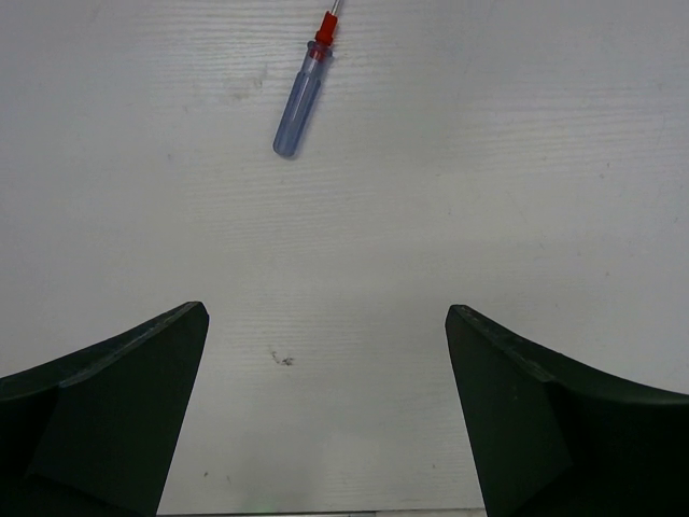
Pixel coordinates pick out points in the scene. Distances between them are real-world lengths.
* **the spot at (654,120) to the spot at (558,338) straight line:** 0.154 m
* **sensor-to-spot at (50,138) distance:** 0.274 m
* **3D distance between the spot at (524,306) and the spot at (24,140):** 0.356 m
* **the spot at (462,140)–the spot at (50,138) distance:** 0.269 m
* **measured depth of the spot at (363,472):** 0.330 m
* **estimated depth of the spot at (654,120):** 0.260 m
